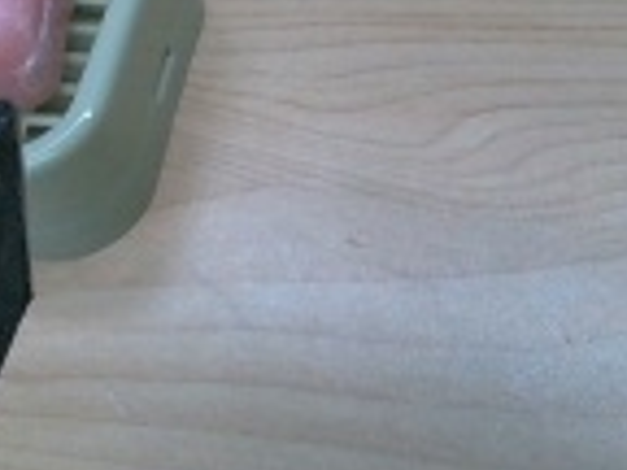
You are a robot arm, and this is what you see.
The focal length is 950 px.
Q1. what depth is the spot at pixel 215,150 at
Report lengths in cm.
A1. 21.5 cm.

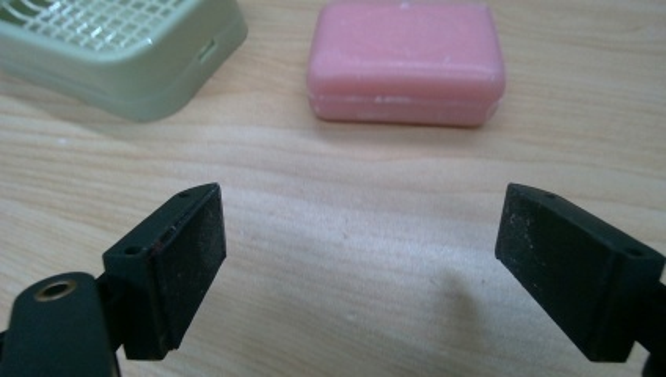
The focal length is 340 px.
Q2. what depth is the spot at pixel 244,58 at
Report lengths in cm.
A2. 17.7 cm.

